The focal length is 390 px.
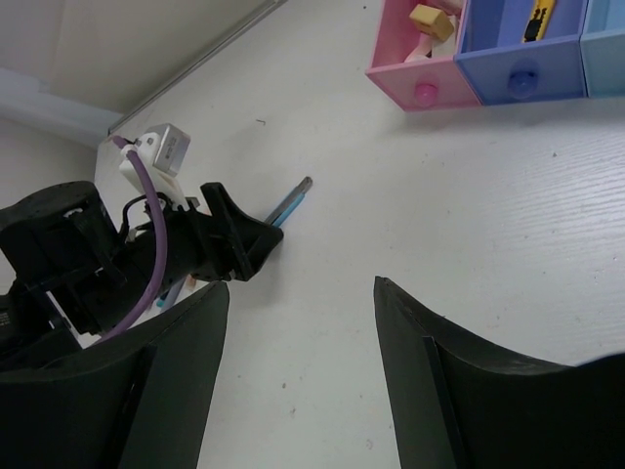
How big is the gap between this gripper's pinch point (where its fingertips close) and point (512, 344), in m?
0.207

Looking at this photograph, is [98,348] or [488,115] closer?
[98,348]

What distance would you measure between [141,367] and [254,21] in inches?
23.39

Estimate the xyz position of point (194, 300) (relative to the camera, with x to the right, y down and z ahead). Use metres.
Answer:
(-0.037, 0.019, 0.118)

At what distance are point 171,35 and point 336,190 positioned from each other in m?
0.441

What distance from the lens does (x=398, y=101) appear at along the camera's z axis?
0.353 m

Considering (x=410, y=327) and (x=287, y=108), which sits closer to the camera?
(x=410, y=327)

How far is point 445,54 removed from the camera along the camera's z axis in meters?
0.307

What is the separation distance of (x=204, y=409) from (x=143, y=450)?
41 millimetres

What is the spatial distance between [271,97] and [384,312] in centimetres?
43.3

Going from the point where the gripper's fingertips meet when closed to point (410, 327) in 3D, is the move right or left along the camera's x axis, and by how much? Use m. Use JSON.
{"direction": "right", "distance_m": 0.029}

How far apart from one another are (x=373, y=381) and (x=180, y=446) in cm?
27.1

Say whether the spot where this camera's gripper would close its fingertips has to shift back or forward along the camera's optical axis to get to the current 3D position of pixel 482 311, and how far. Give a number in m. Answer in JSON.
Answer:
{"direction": "forward", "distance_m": 0.147}

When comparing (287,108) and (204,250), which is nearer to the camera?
(204,250)

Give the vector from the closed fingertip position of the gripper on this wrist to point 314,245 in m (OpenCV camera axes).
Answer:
(0.006, -0.010, 0.262)

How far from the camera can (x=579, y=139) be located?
277mm

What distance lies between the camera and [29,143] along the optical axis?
0.802m

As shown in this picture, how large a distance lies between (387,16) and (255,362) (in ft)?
1.211

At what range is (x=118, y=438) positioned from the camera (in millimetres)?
67

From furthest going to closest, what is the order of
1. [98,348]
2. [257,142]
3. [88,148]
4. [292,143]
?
[88,148] > [257,142] > [292,143] > [98,348]

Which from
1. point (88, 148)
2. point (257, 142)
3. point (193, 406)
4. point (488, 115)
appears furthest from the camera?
point (88, 148)

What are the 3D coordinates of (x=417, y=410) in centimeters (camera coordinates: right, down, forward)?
(2.4, 4.0, 8.9)

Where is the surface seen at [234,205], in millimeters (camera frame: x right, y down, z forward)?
(-75, -30, 362)

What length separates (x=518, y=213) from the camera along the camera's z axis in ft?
0.964

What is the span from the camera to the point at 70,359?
3.05 inches

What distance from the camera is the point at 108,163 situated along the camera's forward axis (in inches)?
31.13

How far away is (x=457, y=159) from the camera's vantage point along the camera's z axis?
331 millimetres
